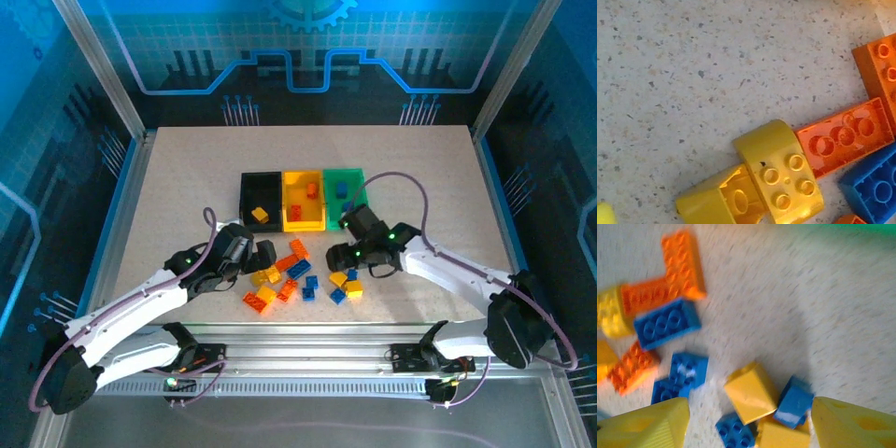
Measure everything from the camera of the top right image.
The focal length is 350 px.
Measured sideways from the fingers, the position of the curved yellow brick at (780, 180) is 5 mm left.
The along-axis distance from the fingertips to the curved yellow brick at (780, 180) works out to 84 mm.
